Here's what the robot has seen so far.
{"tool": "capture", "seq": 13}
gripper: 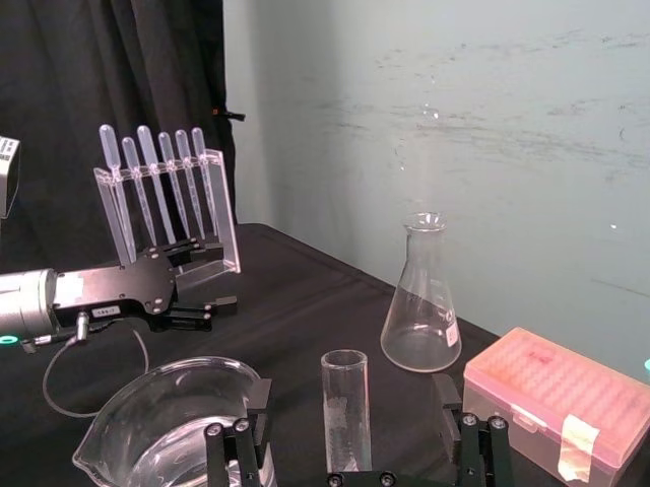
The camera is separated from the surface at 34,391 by 16.7 in.
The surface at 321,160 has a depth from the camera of 43.0 in.
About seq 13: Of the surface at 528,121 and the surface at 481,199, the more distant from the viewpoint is the surface at 481,199.
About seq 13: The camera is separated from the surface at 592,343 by 25.9 in.
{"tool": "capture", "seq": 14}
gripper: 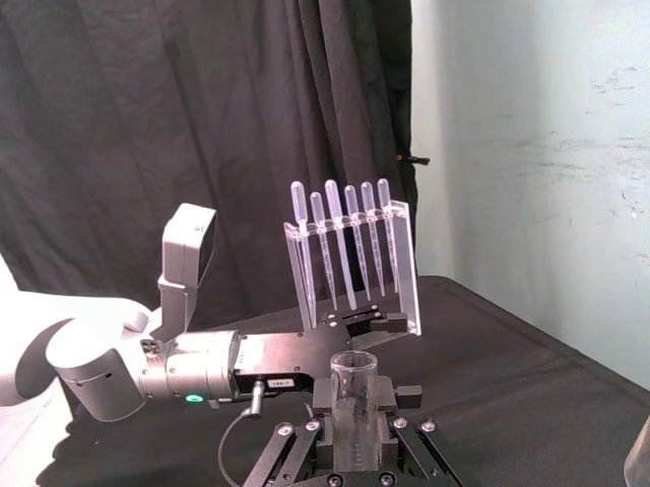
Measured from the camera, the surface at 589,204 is 29.5 in away.
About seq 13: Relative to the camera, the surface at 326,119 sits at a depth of 40.3 in.
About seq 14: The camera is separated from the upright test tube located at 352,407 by 5.9 in.
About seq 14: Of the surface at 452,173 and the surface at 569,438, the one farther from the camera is the surface at 452,173.
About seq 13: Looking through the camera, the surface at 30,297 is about 12.8 in away.
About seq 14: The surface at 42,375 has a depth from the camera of 13.7 in.
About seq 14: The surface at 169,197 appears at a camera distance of 45.2 in.
